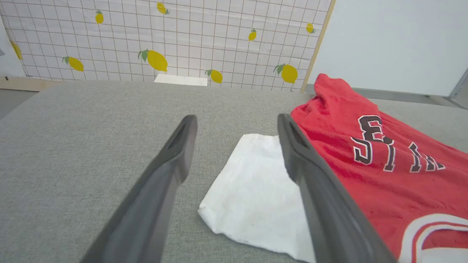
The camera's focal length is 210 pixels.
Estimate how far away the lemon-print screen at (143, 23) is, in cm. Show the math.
True size ~ 115.7 cm
Opposite edges: (4, 21), (325, 27)
Apparent size = sqrt((325 - 4)**2 + (27 - 21)**2) = 321 px
Depth = focal length * true size / apparent size = 210 * 115.7 / 321 = 75.7 cm
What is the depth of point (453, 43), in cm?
100.5
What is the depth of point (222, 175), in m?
0.22
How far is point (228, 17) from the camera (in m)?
0.73
